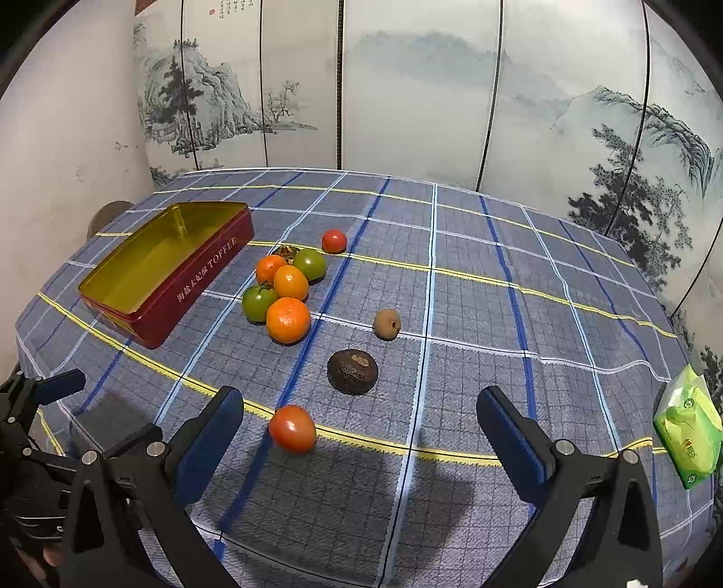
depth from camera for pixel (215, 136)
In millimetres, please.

1101 millimetres

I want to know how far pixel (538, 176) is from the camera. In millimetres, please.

684 millimetres

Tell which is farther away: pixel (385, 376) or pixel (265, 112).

Pixel (265, 112)

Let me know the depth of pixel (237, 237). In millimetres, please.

343 millimetres

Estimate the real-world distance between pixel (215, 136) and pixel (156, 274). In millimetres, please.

1233 millimetres

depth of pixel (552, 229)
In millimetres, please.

461 millimetres

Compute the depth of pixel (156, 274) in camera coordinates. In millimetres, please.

317 millimetres

